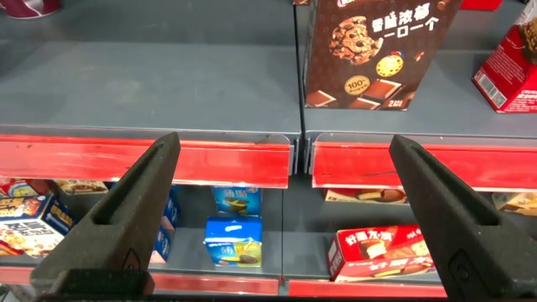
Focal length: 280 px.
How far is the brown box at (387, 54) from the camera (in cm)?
19.7
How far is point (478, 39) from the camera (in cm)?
30.8
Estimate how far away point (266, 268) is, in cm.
51.5
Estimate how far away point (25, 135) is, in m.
0.223
